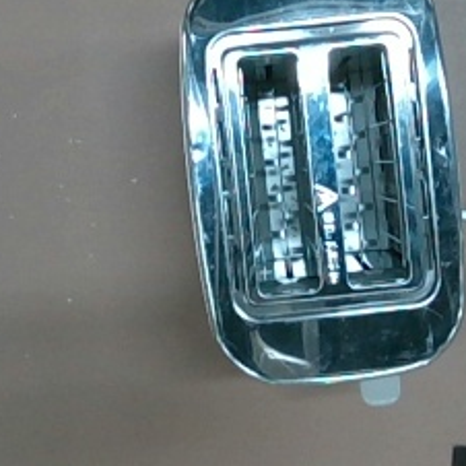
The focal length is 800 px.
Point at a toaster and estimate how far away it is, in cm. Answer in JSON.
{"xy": [324, 172], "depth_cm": 46.1}
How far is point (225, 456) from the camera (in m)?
0.65
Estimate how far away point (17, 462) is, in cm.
64.7
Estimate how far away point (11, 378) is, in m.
0.65
